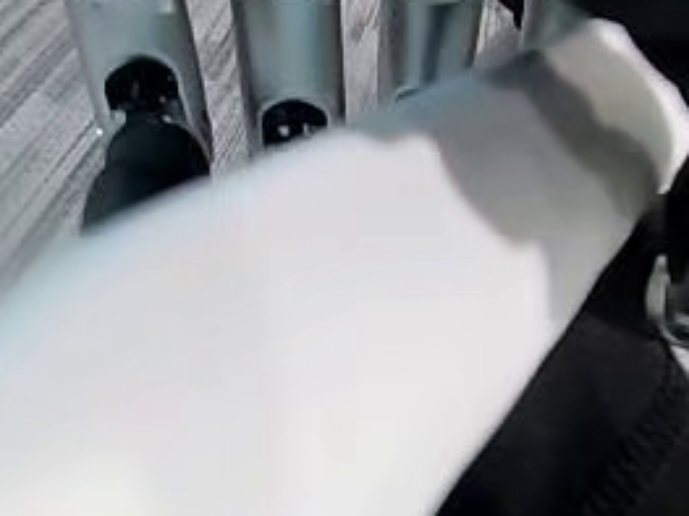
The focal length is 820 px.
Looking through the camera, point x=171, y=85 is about 12.9 cm away.
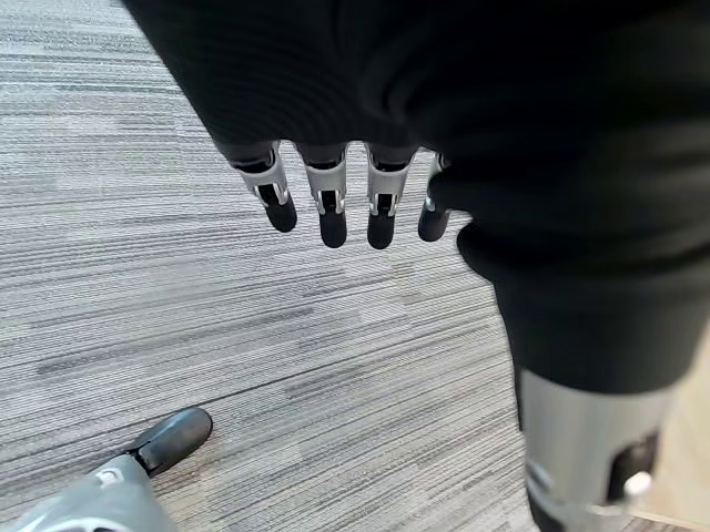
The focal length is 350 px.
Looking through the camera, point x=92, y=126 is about 56.3 cm away.
